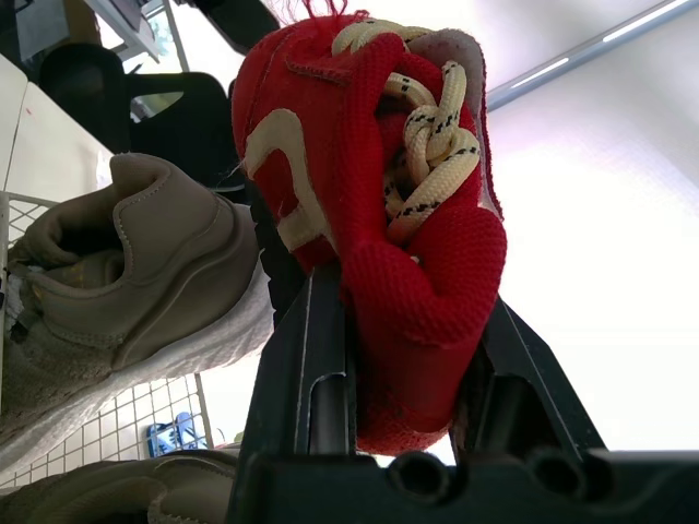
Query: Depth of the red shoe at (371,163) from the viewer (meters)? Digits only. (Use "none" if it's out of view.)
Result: 0.070
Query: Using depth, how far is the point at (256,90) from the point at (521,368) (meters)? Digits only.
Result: 0.094
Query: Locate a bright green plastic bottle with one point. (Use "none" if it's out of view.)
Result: none
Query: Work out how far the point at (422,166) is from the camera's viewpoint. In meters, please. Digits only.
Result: 0.071
